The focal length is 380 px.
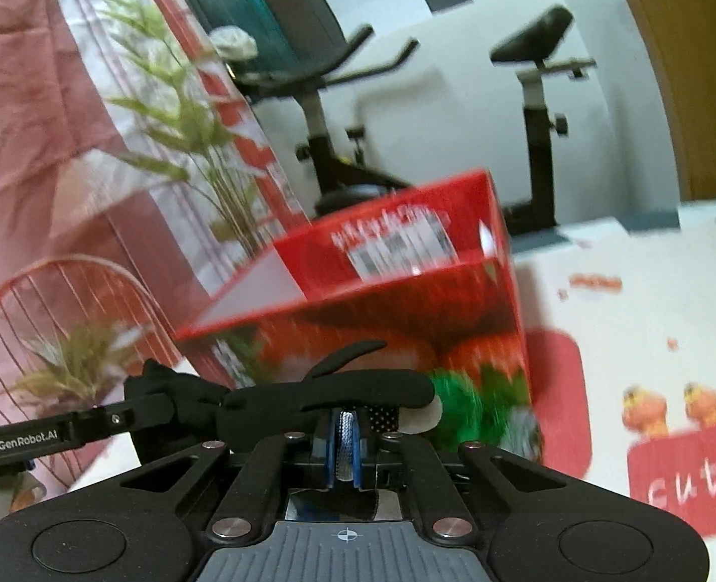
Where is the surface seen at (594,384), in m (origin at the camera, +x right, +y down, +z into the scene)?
(0.177, 0.065, 0.233)

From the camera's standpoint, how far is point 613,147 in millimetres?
894

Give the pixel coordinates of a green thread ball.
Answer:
[466,405]

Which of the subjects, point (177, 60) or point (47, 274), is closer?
point (47, 274)

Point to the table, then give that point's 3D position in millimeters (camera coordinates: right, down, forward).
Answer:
(662, 330), at (255, 25, 235)

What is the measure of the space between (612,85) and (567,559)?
3.547 ft

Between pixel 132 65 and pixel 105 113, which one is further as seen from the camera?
pixel 132 65

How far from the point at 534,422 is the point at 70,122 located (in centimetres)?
78.7

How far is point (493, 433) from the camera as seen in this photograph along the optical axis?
0.197m

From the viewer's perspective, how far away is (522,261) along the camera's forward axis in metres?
0.439

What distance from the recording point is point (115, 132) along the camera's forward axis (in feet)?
1.837

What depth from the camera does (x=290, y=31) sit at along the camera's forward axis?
1.236m

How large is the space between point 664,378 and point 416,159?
1.097 m

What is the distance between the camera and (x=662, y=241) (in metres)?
0.332

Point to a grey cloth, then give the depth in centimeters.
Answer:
[524, 431], 19.6 centimeters

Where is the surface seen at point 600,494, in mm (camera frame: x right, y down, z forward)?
(54, 42, 60)

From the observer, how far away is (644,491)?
0.145 meters

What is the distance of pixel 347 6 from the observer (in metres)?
1.075

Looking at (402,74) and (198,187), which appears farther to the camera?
(402,74)

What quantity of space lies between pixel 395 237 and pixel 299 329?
21.9 centimetres
